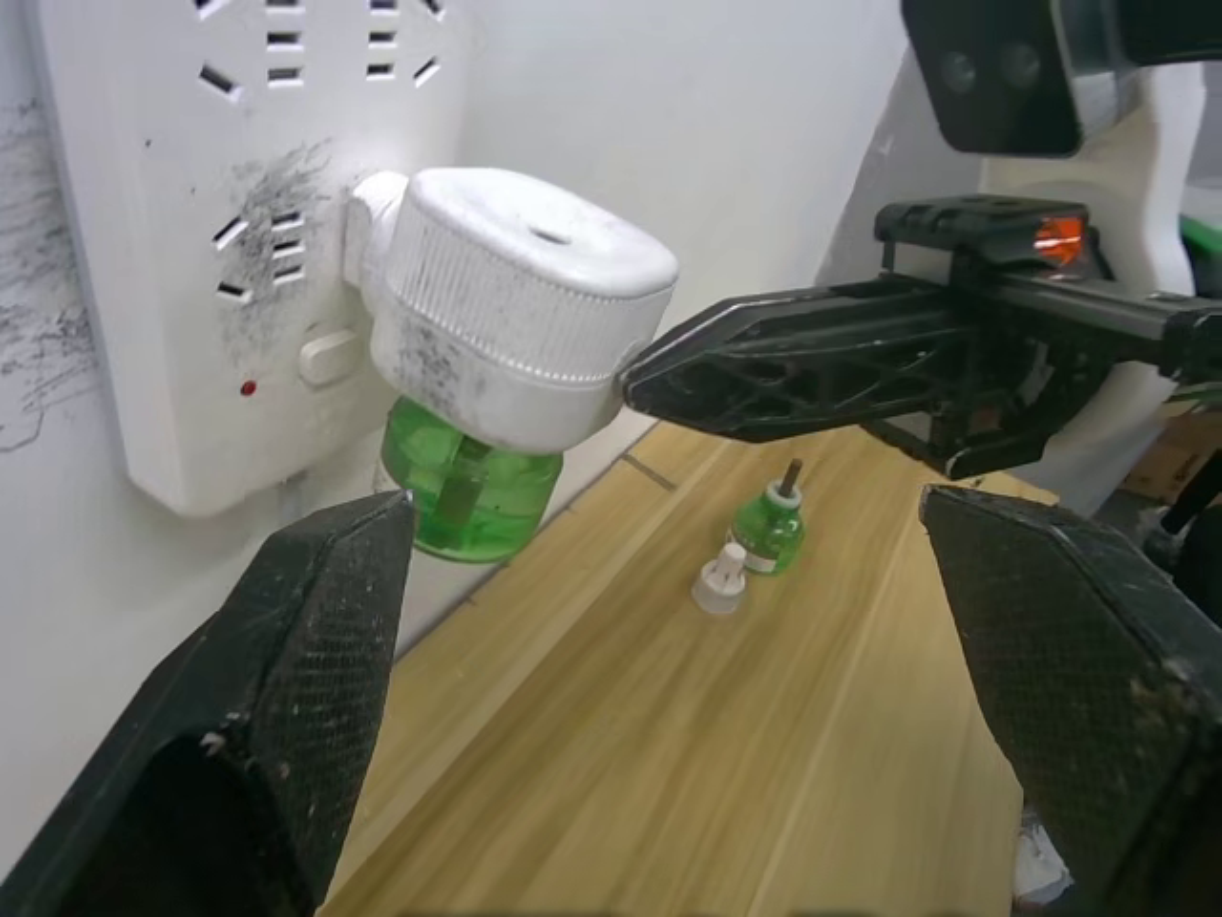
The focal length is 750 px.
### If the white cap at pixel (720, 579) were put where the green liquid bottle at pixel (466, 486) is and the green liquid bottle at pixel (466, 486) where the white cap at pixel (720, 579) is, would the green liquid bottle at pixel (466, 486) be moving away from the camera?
yes

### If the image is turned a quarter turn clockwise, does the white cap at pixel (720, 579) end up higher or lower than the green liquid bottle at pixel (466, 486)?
lower

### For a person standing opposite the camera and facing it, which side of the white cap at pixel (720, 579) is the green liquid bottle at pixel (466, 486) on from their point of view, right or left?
right

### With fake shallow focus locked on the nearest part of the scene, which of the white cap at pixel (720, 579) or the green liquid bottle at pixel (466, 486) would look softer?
the white cap

